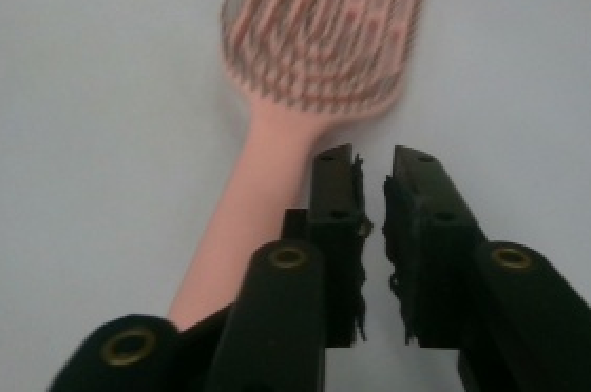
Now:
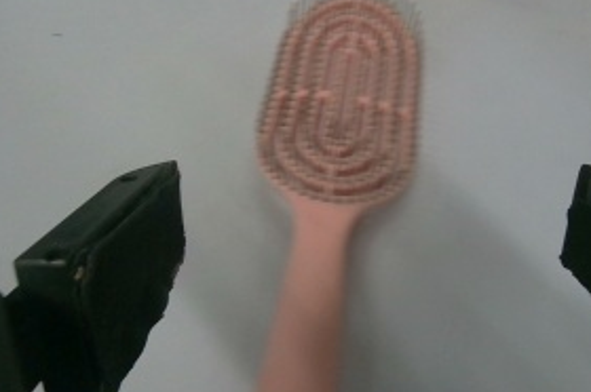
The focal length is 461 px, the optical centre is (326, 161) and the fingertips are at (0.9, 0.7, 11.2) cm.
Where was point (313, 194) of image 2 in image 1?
[277, 98]
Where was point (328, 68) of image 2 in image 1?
out of view
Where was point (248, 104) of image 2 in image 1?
out of view
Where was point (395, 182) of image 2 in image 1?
[375, 98]
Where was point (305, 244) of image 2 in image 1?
[260, 147]
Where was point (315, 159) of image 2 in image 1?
[286, 62]
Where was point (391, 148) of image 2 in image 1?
[378, 62]
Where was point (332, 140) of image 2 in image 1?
[309, 44]
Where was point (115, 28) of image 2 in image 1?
out of view
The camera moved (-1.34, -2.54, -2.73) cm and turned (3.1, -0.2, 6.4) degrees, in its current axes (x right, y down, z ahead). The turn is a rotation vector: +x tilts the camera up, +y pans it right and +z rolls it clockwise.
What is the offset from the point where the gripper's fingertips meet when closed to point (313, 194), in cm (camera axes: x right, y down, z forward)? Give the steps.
In image 1: (277, 98)
Lens distortion: small
Without the rotation = (277, 98) rotated by (-3.1, 0.2, -6.4) degrees = (274, 129)
Parallax in y = 129 - 194 = -65 px
Pixels from centre = 129 - 161 = -32 px
Depth = (focal length · move down - pixels from centre · move ahead) / parallax = (461 · (-2.54) - (-32) · (-2.73)) / (-65) = (-1170.94 - 87.36) / (-65) = -1258.3 / (-65) = 19.4 cm
Right of the camera = (x - centre x) · depth / focal length = (313 - 326) · 19.4 / 461 = -0.5 cm
Down from the camera = (y - centre y) · depth / focal length = (194 - 161) · 19.4 / 461 = 1.4 cm
From the fingertips = (right, down, depth) - fingertips = (-0.5, 1.4, 19.4) - (0.9, 0.7, 11.2) = (-1.4, 0.7, 8.2) cm
Between the fingers? no
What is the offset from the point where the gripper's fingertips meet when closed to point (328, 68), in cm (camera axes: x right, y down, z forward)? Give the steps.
In image 1: out of view, so can't triangulate
Estimated depth ≈ 22.8 cm
Right of the camera = (x - centre x) · depth / focal length = (328 - 326) · 22.8 / 461 = 0.1 cm
Down from the camera = (y - centre y) · depth / focal length = (68 - 161) · 22.8 / 461 = -4.6 cm
From the fingertips = (right, down, depth) - fingertips = (0.1, -4.6, 22.8) - (0.9, 0.7, 11.2) = (-0.8, -5.3, 11.6) cm
Between the fingers? no
